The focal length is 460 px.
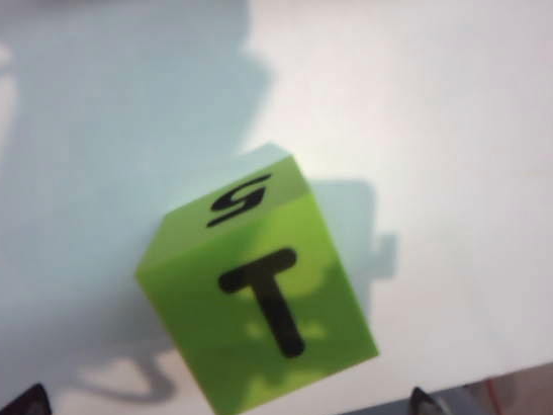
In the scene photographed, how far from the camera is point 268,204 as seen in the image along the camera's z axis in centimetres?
12.1

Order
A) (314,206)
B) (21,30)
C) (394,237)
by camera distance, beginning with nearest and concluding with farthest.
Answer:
1. (314,206)
2. (21,30)
3. (394,237)

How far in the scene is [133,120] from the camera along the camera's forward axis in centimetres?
15.5

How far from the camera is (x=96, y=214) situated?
163 mm

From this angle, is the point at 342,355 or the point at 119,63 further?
the point at 119,63

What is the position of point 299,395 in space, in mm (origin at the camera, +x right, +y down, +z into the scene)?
(10, 79, 192)

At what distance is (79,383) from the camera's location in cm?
18.3

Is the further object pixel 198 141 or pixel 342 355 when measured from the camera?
pixel 198 141

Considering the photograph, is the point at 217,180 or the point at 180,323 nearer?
the point at 180,323

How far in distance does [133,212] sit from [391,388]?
0.128m

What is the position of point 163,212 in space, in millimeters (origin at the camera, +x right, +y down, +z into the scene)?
(-41, 2, 165)

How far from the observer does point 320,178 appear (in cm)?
16.5

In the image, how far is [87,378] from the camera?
0.599 ft

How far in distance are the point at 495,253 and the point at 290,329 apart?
0.319ft

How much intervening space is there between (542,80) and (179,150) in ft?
0.415

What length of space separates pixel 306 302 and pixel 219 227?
0.102 feet

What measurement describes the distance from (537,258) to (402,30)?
102 millimetres

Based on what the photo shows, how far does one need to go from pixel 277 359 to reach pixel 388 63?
10.1cm

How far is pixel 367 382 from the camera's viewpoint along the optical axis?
0.192 metres

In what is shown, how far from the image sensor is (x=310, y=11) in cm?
14.9

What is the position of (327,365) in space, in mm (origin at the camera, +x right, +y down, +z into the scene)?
(14, 45, 129)

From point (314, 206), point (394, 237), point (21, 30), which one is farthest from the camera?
point (394, 237)

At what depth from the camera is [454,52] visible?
15.5 centimetres
